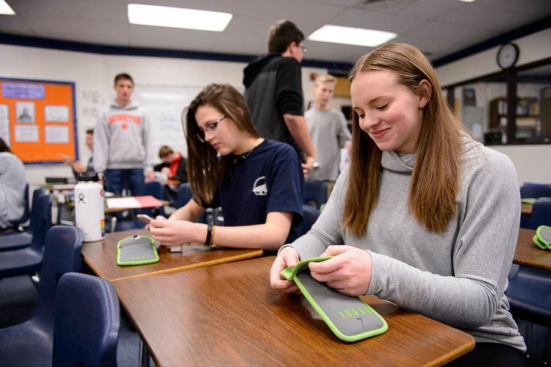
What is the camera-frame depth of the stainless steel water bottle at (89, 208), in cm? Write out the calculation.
Opposite edges: (88, 181), (90, 242)
True span across the line of sight: about 23.6 cm
Span in pixels = sqrt((90 - 88)^2 + (242 - 181)^2) = 61 px
Focal length: about 370 px
Depth = focal length * true span / span in pixels = 370 * 23.6 / 61 = 143.1 cm
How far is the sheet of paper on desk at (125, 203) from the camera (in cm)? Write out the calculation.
Opposite edges: (106, 204), (139, 203)
True span across the line of sight: about 15.7 cm
Span in pixels = sqrt((139 - 106)^2 + (204 - 203)^2) = 33 px
Depth = focal length * true span / span in pixels = 370 * 15.7 / 33 = 176.0 cm
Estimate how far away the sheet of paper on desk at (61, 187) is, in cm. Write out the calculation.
Opposite edges: (51, 187), (74, 186)
True span across the line of sight: about 22.4 cm
Span in pixels = sqrt((74 - 51)^2 + (187 - 186)^2) = 23 px
Depth = focal length * true span / span in pixels = 370 * 22.4 / 23 = 360.3 cm
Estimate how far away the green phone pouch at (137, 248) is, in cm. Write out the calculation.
Opposite edges: (116, 253), (158, 253)
True span across the line of sight: about 13.8 cm
Span in pixels = 158 - 116 = 42 px
Depth = focal length * true span / span in pixels = 370 * 13.8 / 42 = 121.6 cm
